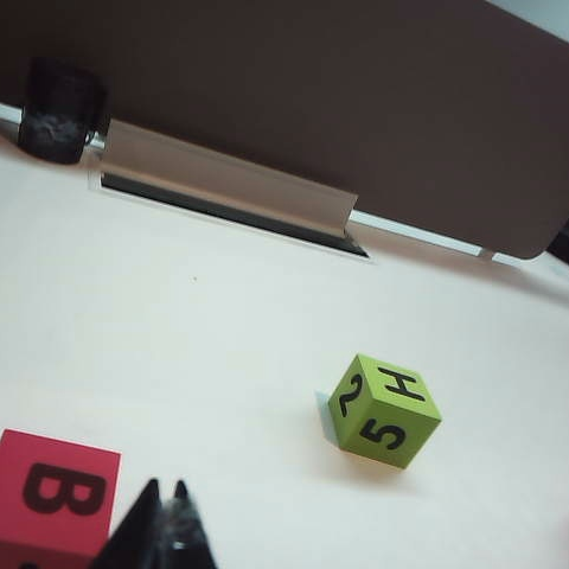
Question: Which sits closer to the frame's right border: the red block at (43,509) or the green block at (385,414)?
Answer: The green block.

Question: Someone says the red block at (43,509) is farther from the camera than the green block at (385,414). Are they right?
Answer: No.

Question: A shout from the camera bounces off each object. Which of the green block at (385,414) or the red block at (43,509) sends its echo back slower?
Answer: The green block.

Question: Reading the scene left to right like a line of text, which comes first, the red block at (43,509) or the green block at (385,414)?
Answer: The red block.

